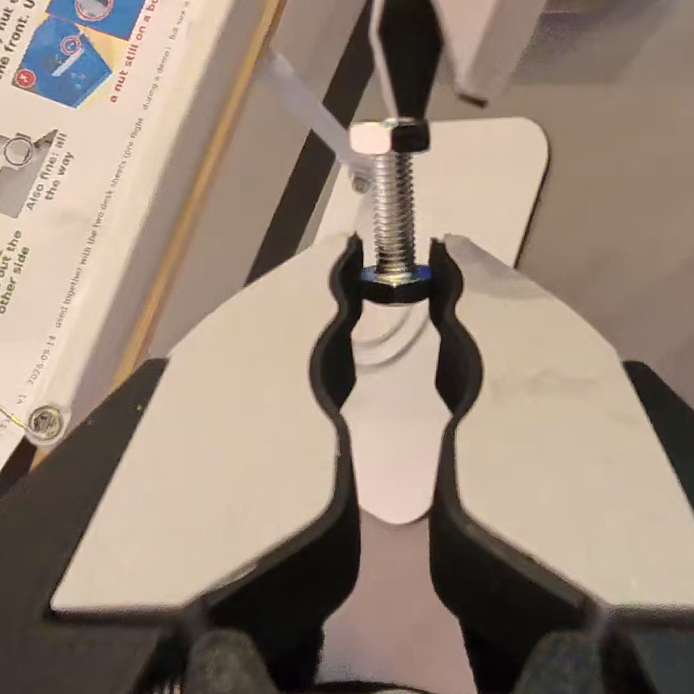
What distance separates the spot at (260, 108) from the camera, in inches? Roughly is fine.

Around 22 in.

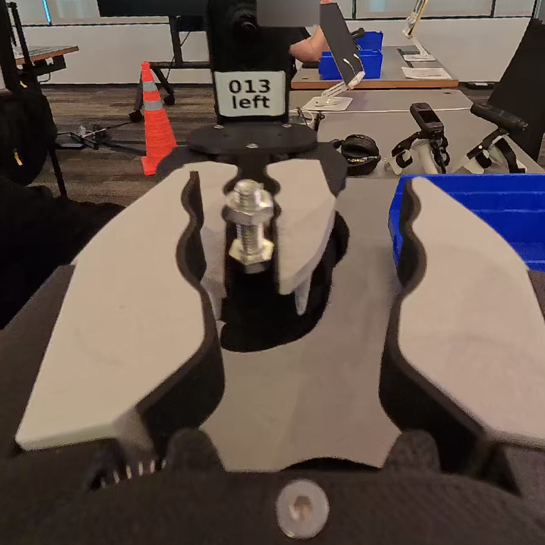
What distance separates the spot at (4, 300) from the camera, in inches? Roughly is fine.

Around 16 in.

